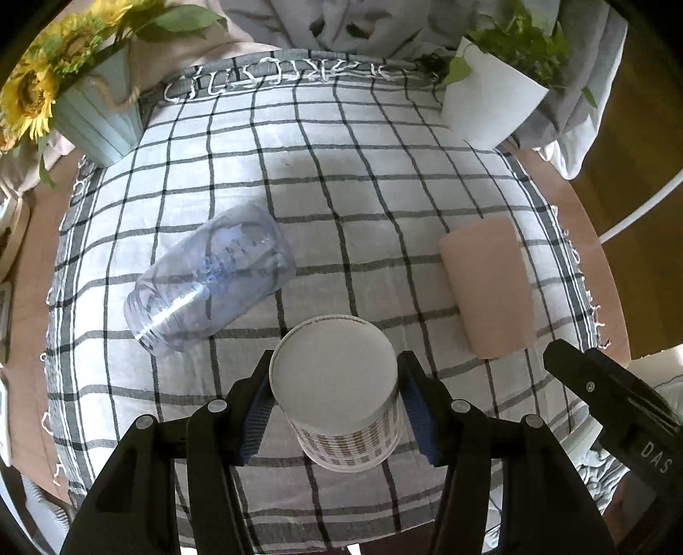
Estimate how far from the lens the point at (158, 227) is.
21.0 cm, roughly.
Give the pixel coordinates of the pink cup.
(486, 290)
At what distance from the camera does the paper cup appear?
Its depth is about 8.6 cm.
Tell me how far it is between the point at (290, 303) and the point at (538, 244).
They're about 30.3 cm apart.
Where in the image can you see a checked cloth?
(341, 179)
